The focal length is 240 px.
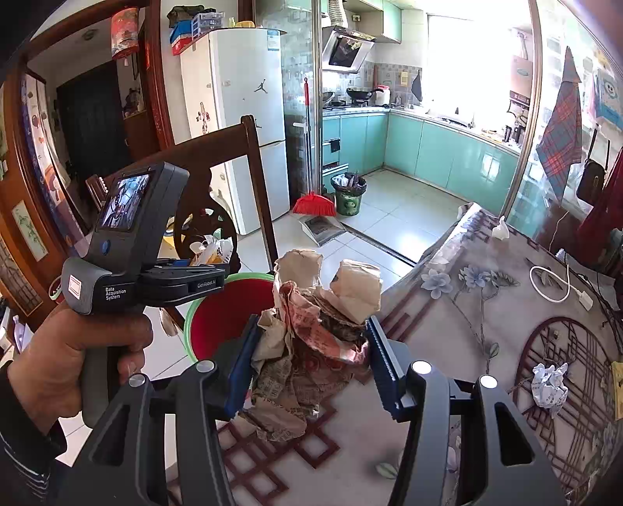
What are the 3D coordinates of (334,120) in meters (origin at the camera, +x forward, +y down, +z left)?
(1.790, -1.212, -0.190)

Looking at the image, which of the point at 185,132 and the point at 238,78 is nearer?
the point at 238,78

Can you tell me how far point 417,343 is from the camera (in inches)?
11.24

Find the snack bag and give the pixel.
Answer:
[212,247]

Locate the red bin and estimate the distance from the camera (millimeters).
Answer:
(230,311), 517 millimeters

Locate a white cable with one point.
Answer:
[553, 284]

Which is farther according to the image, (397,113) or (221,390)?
(397,113)

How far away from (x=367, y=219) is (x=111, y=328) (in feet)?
6.231

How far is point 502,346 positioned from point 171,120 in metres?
2.086

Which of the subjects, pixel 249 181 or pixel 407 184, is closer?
pixel 249 181

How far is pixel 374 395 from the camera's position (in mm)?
239

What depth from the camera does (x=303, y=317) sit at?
0.098 metres

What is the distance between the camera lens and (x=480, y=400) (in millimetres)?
53

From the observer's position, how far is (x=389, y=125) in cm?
234.4

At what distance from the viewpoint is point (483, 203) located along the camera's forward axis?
2.033m

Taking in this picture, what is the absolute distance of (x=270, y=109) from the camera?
1312 millimetres

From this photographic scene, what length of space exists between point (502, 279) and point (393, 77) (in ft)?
10.605

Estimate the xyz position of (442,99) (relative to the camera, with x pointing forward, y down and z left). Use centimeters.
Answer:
(206.7, -196.9, -156.2)

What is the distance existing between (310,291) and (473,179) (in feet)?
8.796

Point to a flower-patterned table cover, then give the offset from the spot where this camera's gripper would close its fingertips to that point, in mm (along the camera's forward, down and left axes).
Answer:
(467, 311), offset (186, 41, -244)

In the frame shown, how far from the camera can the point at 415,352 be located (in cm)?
27.5
